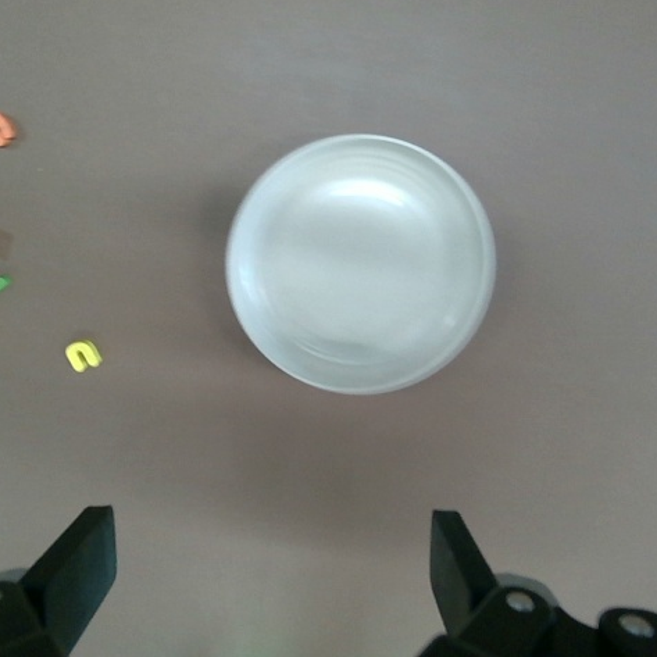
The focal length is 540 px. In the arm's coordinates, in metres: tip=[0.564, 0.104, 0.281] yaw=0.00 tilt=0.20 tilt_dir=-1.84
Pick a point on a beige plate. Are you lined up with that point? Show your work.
Beige plate: pixel (361, 261)
Going straight down, the gripper lands at: (314, 293)
Offset right in the image ≈ 0.038 m
Offset up in the image ≈ 0.026 m
Image right, in the arm's axes = (cos(yaw), sin(yaw)) = (cos(0.00), sin(0.00)) = (1.000, 0.000)
Image up, in the arm's axes = (-sin(yaw), cos(yaw)) = (0.000, 1.000)
Move = offset right × image right + offset up × image up = 0.038 × (1.000, 0.000) + 0.026 × (0.000, 1.000) = (0.038, 0.026) m
Goal = tip + move = (0.564, 0.104) + (0.038, 0.026) = (0.602, 0.130) m
Distance to move = √(0.038² + 0.026²) = 0.046 m
Lined up (within 0.02 m)? 0.046 ≥ 0.02, so no
